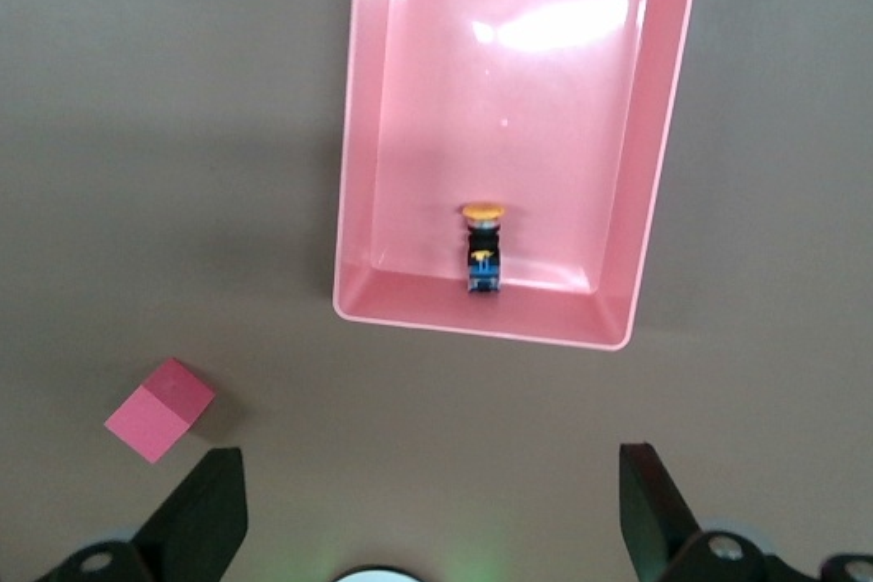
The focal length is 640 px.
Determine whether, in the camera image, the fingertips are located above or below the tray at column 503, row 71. Below
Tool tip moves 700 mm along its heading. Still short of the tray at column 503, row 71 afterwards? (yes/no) No
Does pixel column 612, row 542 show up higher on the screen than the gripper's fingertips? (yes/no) No
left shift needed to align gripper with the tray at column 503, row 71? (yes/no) No
